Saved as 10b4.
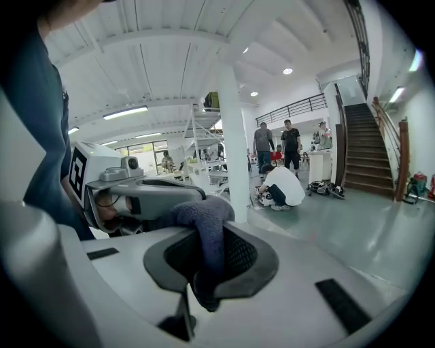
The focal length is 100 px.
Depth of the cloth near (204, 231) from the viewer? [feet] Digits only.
0.3
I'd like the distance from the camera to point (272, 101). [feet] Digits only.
19.2
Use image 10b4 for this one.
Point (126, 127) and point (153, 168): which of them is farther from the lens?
point (153, 168)
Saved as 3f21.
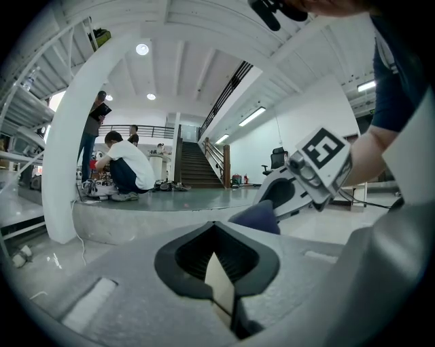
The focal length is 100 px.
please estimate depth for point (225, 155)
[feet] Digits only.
9.7
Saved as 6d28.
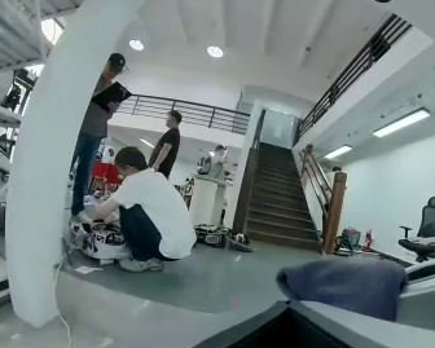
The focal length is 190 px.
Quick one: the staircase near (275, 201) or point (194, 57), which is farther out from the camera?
point (194, 57)
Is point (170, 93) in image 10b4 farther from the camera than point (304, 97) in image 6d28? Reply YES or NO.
NO
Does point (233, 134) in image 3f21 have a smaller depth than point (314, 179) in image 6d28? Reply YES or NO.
NO
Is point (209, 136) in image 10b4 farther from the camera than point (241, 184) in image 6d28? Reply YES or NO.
NO
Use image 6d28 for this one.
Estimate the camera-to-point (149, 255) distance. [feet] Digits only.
3.9
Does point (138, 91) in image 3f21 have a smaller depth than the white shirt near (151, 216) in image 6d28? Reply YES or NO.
NO
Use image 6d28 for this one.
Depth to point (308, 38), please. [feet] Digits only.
16.0
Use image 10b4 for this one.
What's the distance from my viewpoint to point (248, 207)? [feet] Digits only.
5.2
